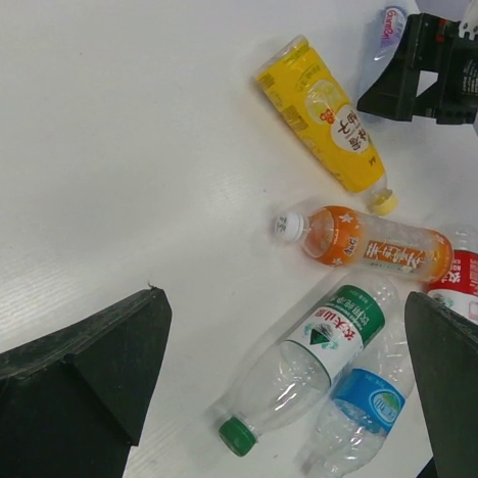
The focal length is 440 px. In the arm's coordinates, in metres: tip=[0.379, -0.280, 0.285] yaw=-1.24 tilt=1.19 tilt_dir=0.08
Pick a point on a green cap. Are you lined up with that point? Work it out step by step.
Green cap: at (237, 436)
Going straight down, the gripper lands at: (129, 329)
Gap right in the picture: about 0.087 m
Gap up in the picture: about -0.087 m
Picture right, in the arm's axes = (cos(yaw), sin(yaw)) = (cos(-1.24), sin(-1.24)) = (0.325, -0.946)
Picture up, in the arm's axes = (-sin(yaw), cos(yaw)) = (0.946, 0.325)
Move = gap right * picture right + gap up * picture up = 0.087 * (0.325, -0.946) + (-0.087) * (0.946, 0.325) = (-0.054, -0.111) m
New position = tip + move = (0.379, -0.280) + (-0.054, -0.111) = (0.325, -0.391) m
Distance to move = sqrt((-0.054)^2 + (-0.111)^2) = 0.123 m
Lined up (within 0.02 m)? 0.123 >= 0.02, so no
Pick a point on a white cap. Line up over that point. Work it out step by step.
White cap: at (291, 220)
Going straight down, the gripper lands at: (129, 329)
Gap right in the picture: about 0.132 m
Gap up in the picture: about 0.108 m
Picture right, in the arm's axes = (cos(yaw), sin(yaw)) = (cos(-1.24), sin(-1.24)) = (0.325, -0.946)
Picture up, in the arm's axes = (-sin(yaw), cos(yaw)) = (0.946, 0.325)
Move = gap right * picture right + gap up * picture up = 0.132 * (0.325, -0.946) + 0.108 * (0.946, 0.325) = (0.145, -0.090) m
New position = tip + move = (0.379, -0.280) + (0.145, -0.090) = (0.524, -0.370) m
Distance to move = sqrt(0.145^2 + (-0.090)^2) = 0.171 m
Already lined up (within 0.02 m)? 0.171 >= 0.02, so no
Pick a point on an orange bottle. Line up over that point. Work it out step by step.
Orange bottle: at (345, 237)
Going straight down, the gripper lands at: (129, 329)
Gap right in the picture: about 0.186 m
Gap up in the picture: about 0.094 m
Picture right, in the arm's axes = (cos(yaw), sin(yaw)) = (cos(-1.24), sin(-1.24)) = (0.325, -0.946)
Picture up, in the arm's axes = (-sin(yaw), cos(yaw)) = (0.946, 0.325)
Move = gap right * picture right + gap up * picture up = 0.186 * (0.325, -0.946) + 0.094 * (0.946, 0.325) = (0.149, -0.145) m
New position = tip + move = (0.379, -0.280) + (0.149, -0.145) = (0.528, -0.425) m
Distance to move = sqrt(0.149^2 + (-0.145)^2) = 0.208 m
Already lined up (within 0.02 m)? 0.208 >= 0.02, so no
